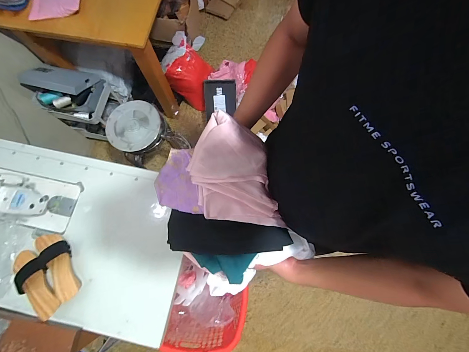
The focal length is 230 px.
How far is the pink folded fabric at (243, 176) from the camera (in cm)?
49.1
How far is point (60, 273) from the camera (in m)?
0.722
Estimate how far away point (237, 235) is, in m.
0.470
